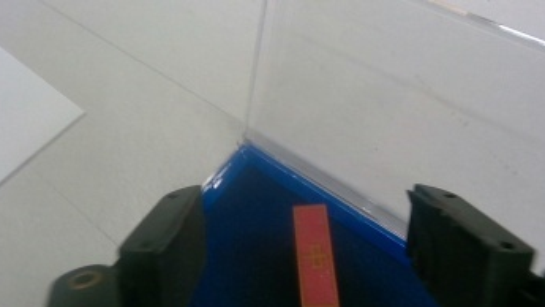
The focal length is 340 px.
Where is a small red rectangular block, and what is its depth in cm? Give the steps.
Position in the image: (316, 261)
Opposite edges: (296, 265), (333, 260)
Size in the image = √((333 − 296)² + (265 − 260)²) = 37 px
True size ≈ 1.2 cm
Distance = focal length × true size / size in the image = 340 × 1.2 / 37 = 11.0 cm
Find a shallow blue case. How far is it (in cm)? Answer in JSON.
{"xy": [258, 230], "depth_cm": 15.0}
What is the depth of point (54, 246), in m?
0.169
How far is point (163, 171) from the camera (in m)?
0.184
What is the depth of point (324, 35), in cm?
22.1
